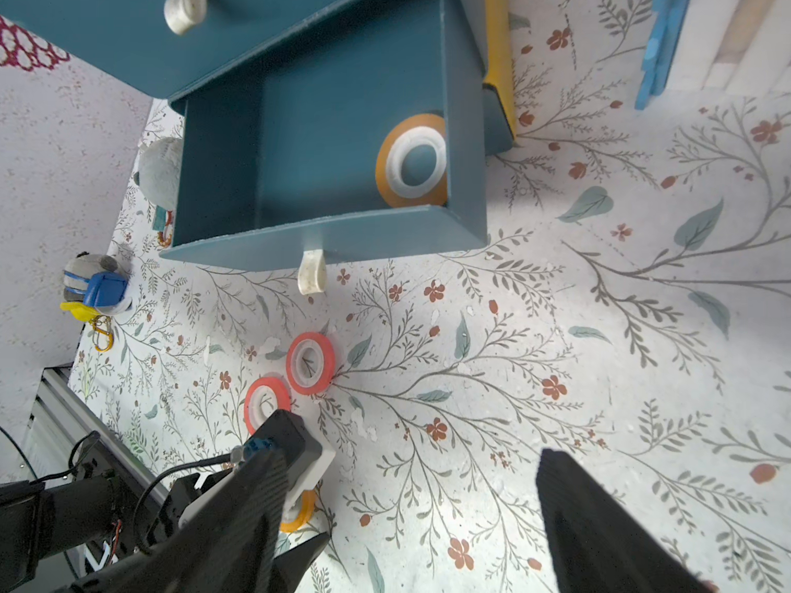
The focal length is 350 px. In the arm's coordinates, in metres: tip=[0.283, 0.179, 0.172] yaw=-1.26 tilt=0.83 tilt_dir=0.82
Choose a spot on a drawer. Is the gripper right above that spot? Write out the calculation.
Drawer: pixel (290, 124)
Spot straight below the gripper: (525, 410)
Gap right in the image ≈ -0.142 m
Gap up in the image ≈ 0.189 m
Image right, in the arm's axes = (cos(yaw), sin(yaw)) = (cos(-1.26), sin(-1.26)) = (0.306, -0.952)
Image up, in the arm's axes = (-sin(yaw), cos(yaw)) = (0.952, 0.306)
Move = gap right × image right + gap up × image up = -0.142 × (0.306, -0.952) + 0.189 × (0.952, 0.306) = (0.136, 0.193) m
Target = tip + move = (0.283, 0.179) + (0.136, 0.193) = (0.419, 0.372) m
Length of the move = √(0.136² + 0.193²) = 0.236 m
Lined up (within 0.02 m)? 0.236 ≥ 0.02, so no
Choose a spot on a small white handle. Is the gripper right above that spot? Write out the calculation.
Small white handle: pixel (186, 0)
Spot straight below the gripper: (525, 410)
Gap right in the image ≈ -0.084 m
Gap up in the image ≈ 0.157 m
Image right, in the arm's axes = (cos(yaw), sin(yaw)) = (cos(-1.26), sin(-1.26)) = (0.306, -0.952)
Image up, in the arm's axes = (-sin(yaw), cos(yaw)) = (0.952, 0.306)
Move = gap right × image right + gap up × image up = -0.084 × (0.306, -0.952) + 0.157 × (0.952, 0.306) = (0.124, 0.128) m
Target = tip + move = (0.283, 0.179) + (0.124, 0.128) = (0.407, 0.307) m
Length of the move = √(0.124² + 0.128²) = 0.178 m
Lined up (within 0.02 m)? 0.178 ≥ 0.02, so no
